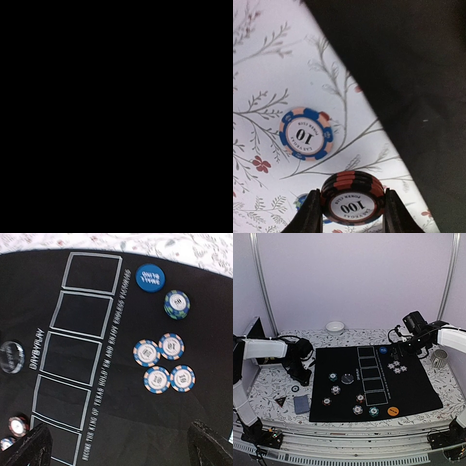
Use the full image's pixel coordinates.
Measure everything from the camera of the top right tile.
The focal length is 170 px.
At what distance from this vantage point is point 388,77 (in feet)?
0.31

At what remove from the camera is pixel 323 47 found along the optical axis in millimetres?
94

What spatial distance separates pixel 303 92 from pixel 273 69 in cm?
2.7

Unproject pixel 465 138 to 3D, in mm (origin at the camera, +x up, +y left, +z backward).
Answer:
(-16, -85, -100)

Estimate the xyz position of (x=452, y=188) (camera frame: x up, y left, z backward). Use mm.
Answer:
(-62, -88, -115)

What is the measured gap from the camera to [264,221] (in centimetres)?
15.7

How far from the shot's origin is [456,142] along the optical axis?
0.10 metres

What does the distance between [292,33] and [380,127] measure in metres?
0.08

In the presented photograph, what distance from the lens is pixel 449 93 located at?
3.65 inches

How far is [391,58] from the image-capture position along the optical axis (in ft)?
0.30

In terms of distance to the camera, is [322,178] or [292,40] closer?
[292,40]

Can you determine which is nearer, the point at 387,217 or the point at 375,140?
the point at 387,217

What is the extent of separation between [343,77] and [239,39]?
3.42 inches

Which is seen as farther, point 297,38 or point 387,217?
point 297,38

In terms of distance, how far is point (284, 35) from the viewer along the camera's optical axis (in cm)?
9.4

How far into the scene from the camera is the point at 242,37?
96 millimetres
